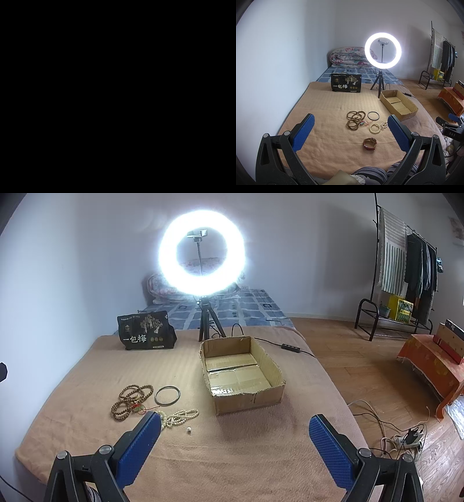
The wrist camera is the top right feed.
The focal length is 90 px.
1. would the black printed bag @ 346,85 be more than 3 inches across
Yes
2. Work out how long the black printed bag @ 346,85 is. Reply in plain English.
I make the black printed bag @ 346,85 about 9.3 inches.
